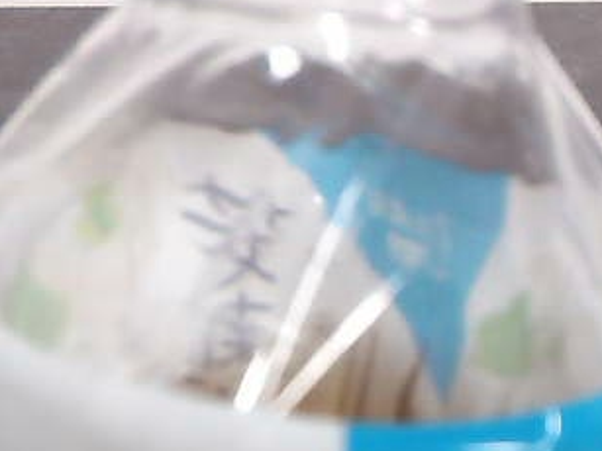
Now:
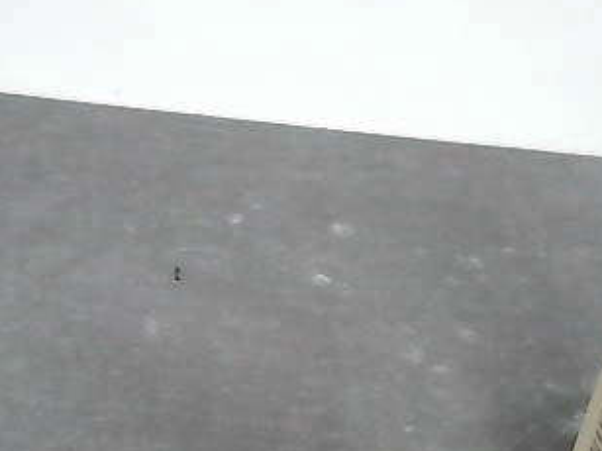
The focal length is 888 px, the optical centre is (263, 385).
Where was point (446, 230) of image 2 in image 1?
hidden
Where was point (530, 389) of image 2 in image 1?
out of view
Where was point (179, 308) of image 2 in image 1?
out of view
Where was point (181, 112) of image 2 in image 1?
out of view
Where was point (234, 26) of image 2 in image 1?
out of view
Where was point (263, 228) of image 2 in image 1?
out of view
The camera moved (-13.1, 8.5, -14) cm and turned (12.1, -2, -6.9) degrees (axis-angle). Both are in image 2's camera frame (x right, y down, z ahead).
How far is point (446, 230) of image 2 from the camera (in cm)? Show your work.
Same point in image 1: hidden, so can't triangulate
Depth by eye ≈ 55.7 cm
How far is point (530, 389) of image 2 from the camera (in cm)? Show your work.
Same point in image 1: out of view, so can't triangulate
Depth by eye ≈ 40.7 cm
